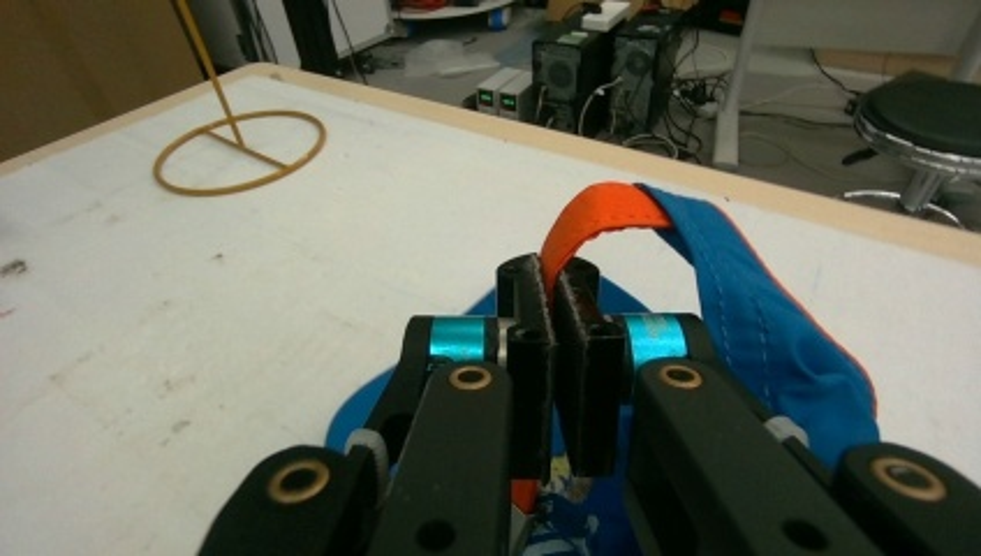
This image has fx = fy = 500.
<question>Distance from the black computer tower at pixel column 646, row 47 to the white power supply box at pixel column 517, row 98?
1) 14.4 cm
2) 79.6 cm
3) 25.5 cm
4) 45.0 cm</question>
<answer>4</answer>
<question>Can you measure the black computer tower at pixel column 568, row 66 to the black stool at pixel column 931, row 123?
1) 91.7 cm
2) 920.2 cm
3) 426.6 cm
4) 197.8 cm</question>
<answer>1</answer>
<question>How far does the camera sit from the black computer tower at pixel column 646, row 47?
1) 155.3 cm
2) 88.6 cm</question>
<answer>1</answer>
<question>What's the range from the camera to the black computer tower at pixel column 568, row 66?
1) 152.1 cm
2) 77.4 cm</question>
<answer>1</answer>
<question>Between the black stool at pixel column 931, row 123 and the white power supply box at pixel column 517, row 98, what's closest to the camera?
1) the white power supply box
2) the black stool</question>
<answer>2</answer>
